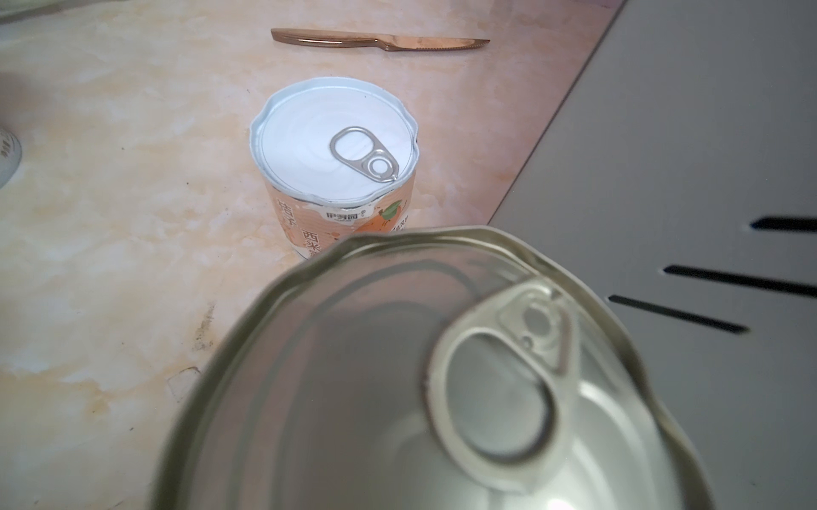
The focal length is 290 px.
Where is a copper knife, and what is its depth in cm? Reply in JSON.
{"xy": [380, 39], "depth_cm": 27.6}
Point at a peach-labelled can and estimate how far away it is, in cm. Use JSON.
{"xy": [336, 163], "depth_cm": 12.3}
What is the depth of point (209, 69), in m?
0.227
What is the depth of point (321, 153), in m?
0.124
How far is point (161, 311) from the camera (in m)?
0.140
